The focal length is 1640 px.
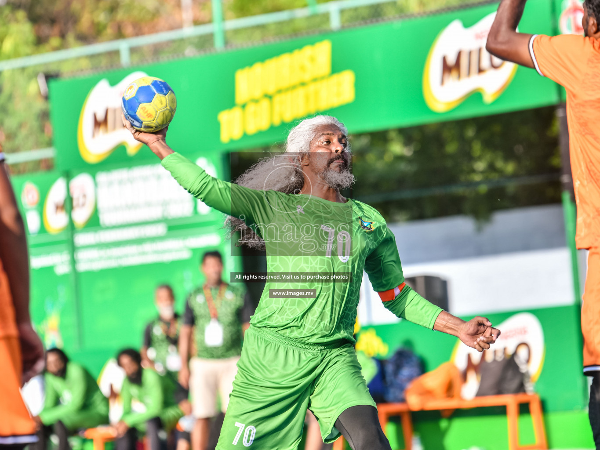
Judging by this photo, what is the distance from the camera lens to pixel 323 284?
7.55m

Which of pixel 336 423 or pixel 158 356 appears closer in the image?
pixel 336 423

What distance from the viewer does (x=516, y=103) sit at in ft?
55.1

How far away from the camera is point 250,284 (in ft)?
64.0

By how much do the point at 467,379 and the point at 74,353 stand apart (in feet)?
17.4

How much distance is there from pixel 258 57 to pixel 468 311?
15900 mm

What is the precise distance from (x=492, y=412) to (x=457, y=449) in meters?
0.50

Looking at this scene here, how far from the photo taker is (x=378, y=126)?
1791 cm

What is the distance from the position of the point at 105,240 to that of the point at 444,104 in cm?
571

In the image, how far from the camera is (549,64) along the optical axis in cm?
767

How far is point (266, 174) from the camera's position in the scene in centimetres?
810

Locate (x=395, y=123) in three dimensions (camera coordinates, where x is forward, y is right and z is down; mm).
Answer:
(17677, 1031, -1090)

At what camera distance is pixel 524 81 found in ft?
54.8

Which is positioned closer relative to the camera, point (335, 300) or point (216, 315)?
point (335, 300)

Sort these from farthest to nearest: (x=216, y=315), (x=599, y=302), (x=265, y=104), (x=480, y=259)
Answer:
1. (x=480, y=259)
2. (x=265, y=104)
3. (x=216, y=315)
4. (x=599, y=302)

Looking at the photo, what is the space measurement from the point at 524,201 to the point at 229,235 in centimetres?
2463

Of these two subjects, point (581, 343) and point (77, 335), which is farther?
point (77, 335)

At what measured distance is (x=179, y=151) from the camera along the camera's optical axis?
63.6 ft

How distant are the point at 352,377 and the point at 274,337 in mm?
407

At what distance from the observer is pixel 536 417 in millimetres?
15887

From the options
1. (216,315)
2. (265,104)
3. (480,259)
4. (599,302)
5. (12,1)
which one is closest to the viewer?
(599,302)

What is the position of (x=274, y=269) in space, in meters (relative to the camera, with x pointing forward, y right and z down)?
(7.60, -0.12, 0.20)

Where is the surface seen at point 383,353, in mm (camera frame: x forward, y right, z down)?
(17161, 872, 1347)
